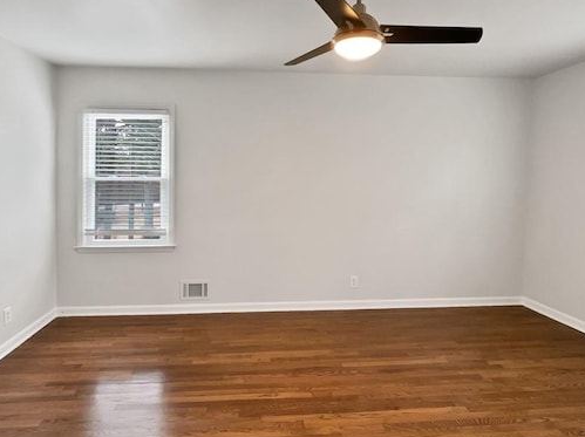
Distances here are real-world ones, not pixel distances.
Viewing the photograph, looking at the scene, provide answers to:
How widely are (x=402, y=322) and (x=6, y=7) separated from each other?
3969 millimetres

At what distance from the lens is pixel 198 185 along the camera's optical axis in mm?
4488

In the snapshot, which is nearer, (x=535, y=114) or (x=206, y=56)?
(x=206, y=56)

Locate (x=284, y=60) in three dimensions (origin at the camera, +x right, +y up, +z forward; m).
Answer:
(-0.08, 1.41, 4.07)

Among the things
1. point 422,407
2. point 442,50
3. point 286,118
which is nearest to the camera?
point 422,407

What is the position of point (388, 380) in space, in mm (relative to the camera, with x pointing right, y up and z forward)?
(652, -1102, 3041)

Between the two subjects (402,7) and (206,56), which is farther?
(206,56)

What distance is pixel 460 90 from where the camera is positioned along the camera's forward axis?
190 inches

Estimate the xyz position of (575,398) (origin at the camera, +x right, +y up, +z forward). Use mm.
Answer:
(1761, -1129, 2824)

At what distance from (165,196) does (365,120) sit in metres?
2.17

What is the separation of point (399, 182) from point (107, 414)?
348cm

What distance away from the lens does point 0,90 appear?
10.8 ft

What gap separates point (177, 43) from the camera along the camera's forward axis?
354cm

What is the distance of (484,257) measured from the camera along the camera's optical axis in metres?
4.94

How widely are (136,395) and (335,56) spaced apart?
309cm

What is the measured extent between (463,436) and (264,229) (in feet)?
8.97

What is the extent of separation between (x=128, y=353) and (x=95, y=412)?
935 millimetres

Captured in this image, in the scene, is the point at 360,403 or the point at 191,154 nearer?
the point at 360,403

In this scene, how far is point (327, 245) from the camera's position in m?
4.70

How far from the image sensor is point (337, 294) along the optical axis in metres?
4.74

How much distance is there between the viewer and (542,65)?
4.31 metres

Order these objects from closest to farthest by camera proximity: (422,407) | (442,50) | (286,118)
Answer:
(422,407)
(442,50)
(286,118)

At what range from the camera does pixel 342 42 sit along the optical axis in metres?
2.28
